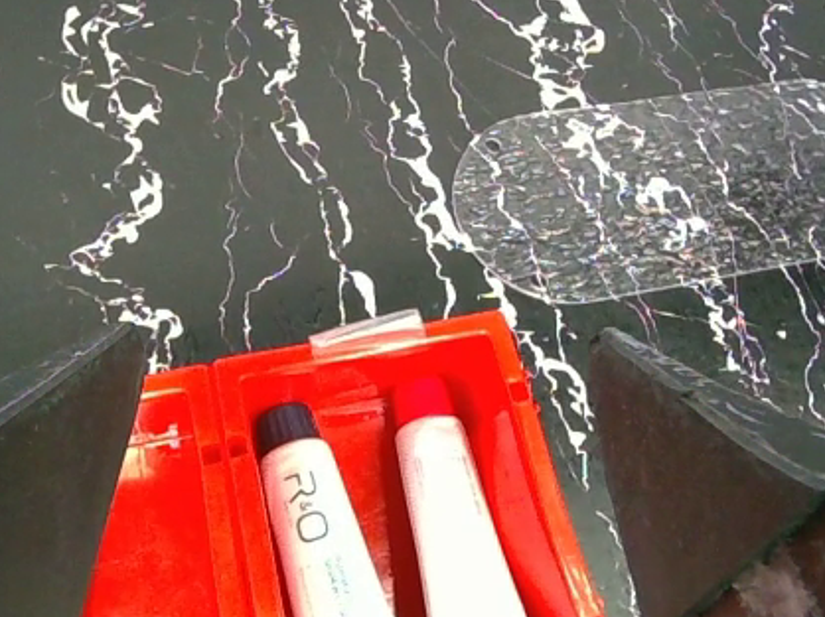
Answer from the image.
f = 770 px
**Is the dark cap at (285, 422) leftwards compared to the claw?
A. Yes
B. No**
A.

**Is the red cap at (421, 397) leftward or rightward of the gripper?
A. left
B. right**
B.

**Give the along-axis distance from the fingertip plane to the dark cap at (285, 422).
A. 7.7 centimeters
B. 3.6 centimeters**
A.

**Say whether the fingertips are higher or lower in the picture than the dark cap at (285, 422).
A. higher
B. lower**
A.

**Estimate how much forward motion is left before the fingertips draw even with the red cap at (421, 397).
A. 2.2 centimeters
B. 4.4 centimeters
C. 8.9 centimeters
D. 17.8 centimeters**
C.

